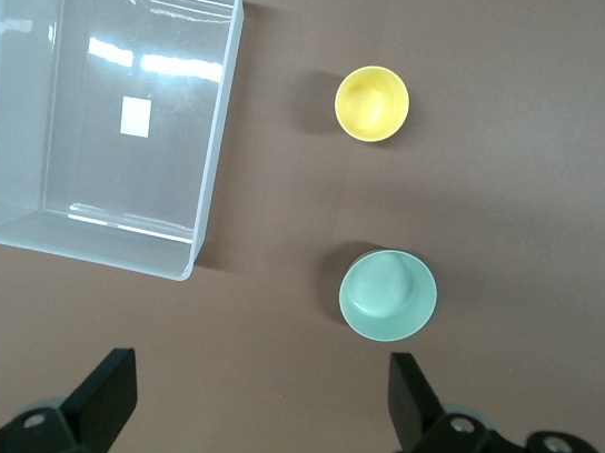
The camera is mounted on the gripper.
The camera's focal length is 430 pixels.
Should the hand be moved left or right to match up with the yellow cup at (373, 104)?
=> right
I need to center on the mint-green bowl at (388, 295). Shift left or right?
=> right
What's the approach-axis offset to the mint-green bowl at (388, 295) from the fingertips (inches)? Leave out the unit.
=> 16.0
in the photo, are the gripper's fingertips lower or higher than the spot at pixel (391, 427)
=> higher
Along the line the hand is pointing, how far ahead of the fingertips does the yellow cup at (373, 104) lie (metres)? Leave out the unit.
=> 0.377
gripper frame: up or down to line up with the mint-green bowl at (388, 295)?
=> down
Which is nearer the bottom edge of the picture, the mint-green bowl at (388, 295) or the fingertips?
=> the fingertips
